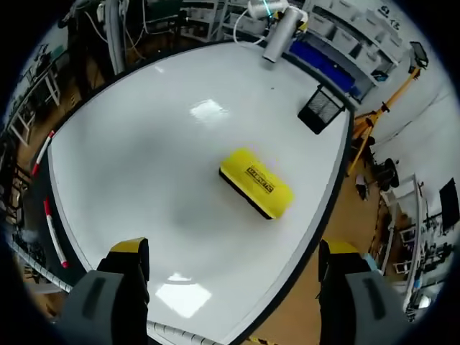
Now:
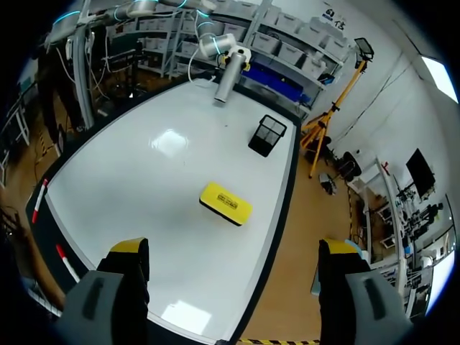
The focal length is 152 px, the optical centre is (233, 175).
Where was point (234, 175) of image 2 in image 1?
[276, 147]
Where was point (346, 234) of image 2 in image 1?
[367, 246]
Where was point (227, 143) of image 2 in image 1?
[272, 107]
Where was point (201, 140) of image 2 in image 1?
[239, 97]
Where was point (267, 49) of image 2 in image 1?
[322, 31]
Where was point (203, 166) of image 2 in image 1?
[237, 127]
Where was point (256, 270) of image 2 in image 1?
[274, 284]
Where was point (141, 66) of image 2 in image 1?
[186, 34]
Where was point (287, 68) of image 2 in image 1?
[341, 55]
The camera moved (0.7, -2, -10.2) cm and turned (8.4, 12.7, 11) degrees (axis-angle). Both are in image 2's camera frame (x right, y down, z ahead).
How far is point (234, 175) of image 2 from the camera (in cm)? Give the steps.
In image 1: (276, 147)
Lens distortion: small
Without the rotation = (276, 147) rotated by (-8.4, -12.7, -11) degrees = (237, 166)
Parallax in y = 166 - 175 = -9 px, too small to triangulate
Depth ≈ 39.3 cm
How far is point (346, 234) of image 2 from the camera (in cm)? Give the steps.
In image 1: (367, 246)
Lens distortion: too large to triangulate
Depth ≈ 142.6 cm
